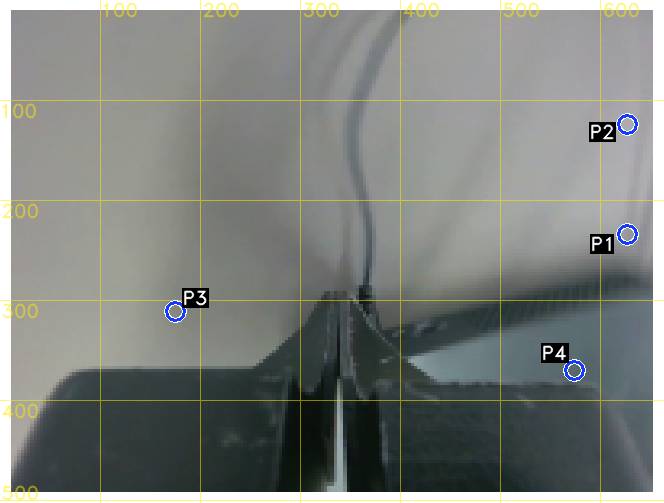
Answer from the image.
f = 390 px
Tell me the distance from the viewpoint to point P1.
178 mm

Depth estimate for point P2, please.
165 mm

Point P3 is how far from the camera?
146 mm

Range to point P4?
182 mm

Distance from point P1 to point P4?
68 mm

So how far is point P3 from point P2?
201 mm

